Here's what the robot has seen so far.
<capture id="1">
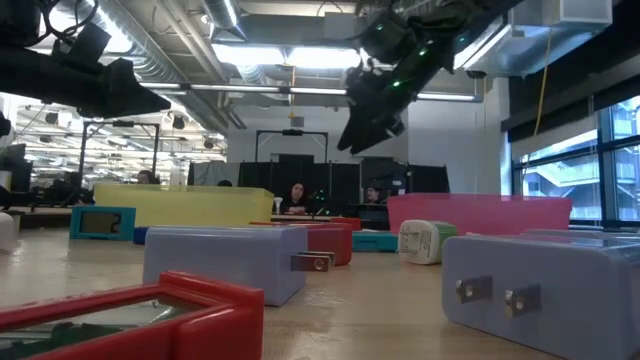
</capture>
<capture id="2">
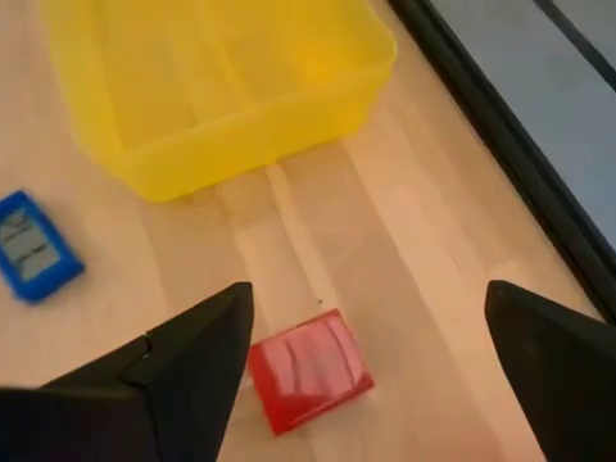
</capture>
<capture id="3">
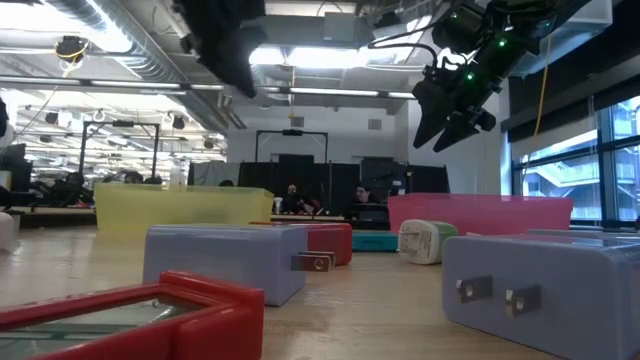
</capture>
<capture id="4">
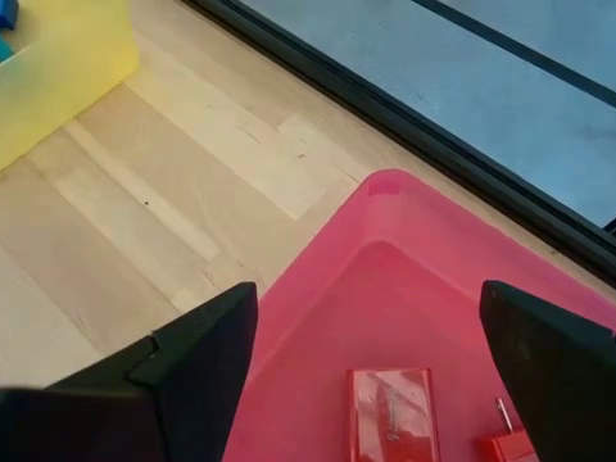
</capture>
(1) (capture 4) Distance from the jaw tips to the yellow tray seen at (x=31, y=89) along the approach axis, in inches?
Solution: Roughly 8 in.
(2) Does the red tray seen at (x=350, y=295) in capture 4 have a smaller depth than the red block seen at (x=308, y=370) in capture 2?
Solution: Nope.
